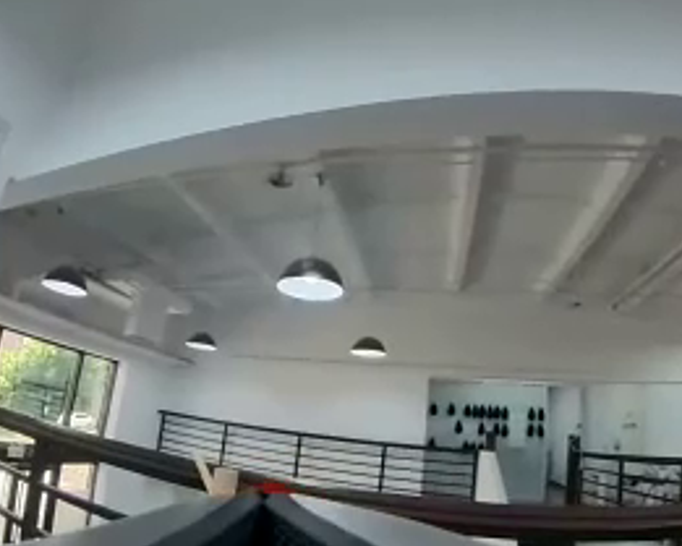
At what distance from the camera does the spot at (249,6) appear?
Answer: 171.4 centimetres.
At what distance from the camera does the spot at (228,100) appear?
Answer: 143.9 centimetres.
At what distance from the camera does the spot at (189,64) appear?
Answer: 163.4 centimetres.
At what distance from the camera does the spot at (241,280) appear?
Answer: 619.2 centimetres.
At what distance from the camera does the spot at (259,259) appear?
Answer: 570.6 centimetres.
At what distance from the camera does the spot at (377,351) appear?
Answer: 548.2 centimetres.
